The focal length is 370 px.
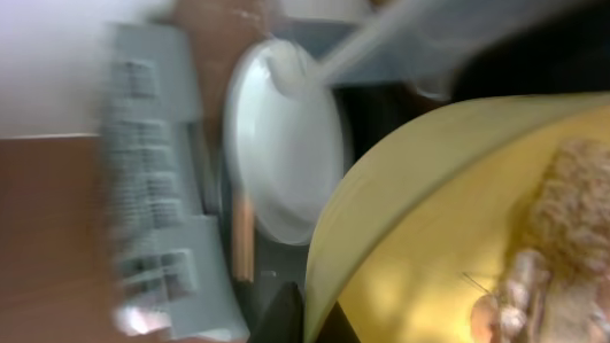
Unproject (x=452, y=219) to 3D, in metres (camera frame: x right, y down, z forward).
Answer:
(0.053, 0.017, 0.134)

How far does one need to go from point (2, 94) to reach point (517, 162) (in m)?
1.043

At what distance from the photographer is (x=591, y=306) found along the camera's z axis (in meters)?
0.124

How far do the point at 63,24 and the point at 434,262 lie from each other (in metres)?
0.749

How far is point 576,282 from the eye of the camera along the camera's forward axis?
12.7 centimetres

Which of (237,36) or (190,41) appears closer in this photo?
(237,36)

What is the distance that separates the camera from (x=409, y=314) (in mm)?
141

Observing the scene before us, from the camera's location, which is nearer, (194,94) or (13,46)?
(194,94)

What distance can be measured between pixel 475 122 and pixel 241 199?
16.01 inches

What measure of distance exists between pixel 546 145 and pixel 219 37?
17.84 inches

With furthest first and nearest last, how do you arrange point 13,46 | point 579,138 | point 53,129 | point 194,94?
1. point 53,129
2. point 13,46
3. point 194,94
4. point 579,138

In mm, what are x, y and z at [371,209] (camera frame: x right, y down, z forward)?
(16, 9, 88)

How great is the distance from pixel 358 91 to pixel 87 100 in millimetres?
886

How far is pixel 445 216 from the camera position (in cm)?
13.3

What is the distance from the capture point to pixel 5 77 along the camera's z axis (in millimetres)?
763

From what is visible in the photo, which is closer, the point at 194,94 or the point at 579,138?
the point at 579,138

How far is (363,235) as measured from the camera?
8.2 centimetres

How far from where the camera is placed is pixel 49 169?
3.301 ft

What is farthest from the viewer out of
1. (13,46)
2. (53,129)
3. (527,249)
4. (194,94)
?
(53,129)

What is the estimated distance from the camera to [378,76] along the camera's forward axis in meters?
0.255

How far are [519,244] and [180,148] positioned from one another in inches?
19.01

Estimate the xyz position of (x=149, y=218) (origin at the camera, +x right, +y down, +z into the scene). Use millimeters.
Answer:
(-208, 63, 499)

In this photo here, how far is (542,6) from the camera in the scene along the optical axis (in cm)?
16.0
